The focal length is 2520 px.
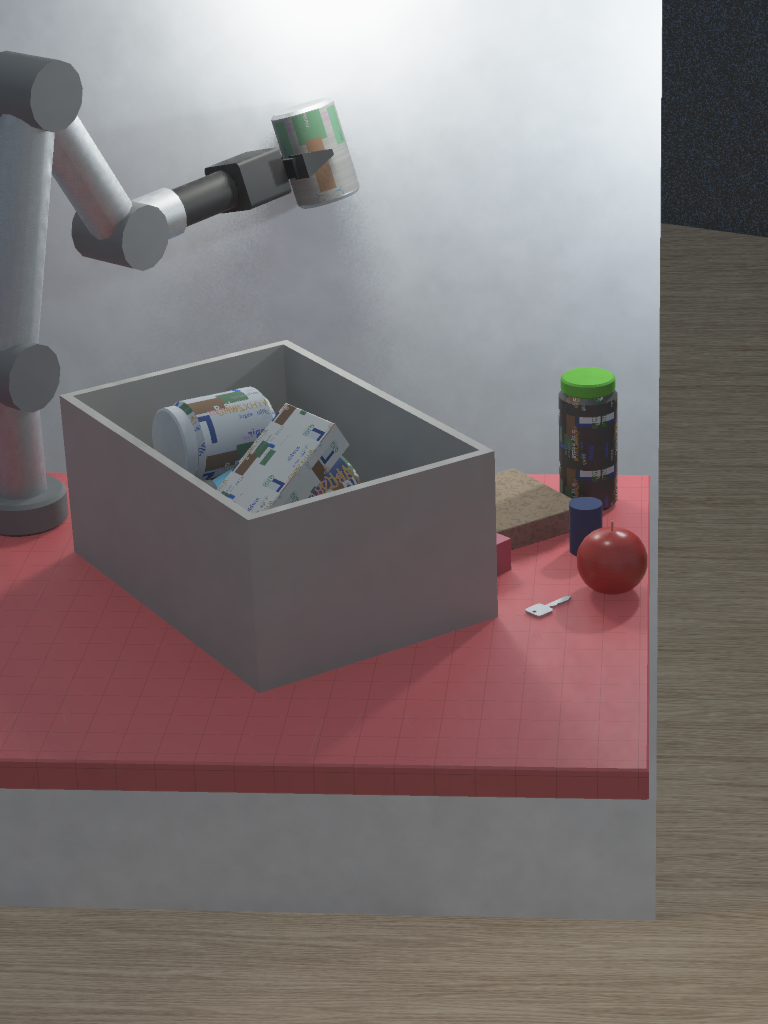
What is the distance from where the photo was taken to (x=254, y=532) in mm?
2202

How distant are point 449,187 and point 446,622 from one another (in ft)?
2.402

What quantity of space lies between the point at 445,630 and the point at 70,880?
3.803ft

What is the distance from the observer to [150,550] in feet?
7.850

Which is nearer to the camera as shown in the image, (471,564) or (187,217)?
(471,564)

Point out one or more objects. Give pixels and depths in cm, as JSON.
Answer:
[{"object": "cylinder", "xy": [583, 520], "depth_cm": 248.5}, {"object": "jar", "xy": [588, 435], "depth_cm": 255.8}]

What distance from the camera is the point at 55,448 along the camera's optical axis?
10.142 ft

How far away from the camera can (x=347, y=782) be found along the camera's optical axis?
214.4 cm

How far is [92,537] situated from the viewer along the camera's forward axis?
2509mm

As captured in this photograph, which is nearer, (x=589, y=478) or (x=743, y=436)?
(x=589, y=478)

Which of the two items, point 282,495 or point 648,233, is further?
point 648,233

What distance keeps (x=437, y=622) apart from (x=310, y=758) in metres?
0.252

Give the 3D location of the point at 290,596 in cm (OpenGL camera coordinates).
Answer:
(-8.3, -7.5, -224.6)

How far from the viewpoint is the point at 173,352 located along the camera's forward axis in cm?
302.5

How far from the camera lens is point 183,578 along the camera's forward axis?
7.687 ft

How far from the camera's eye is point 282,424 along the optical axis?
2324mm

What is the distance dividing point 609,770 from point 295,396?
65.9 cm

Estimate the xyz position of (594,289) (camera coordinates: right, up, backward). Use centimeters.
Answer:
(24.6, 25.9, -294.1)
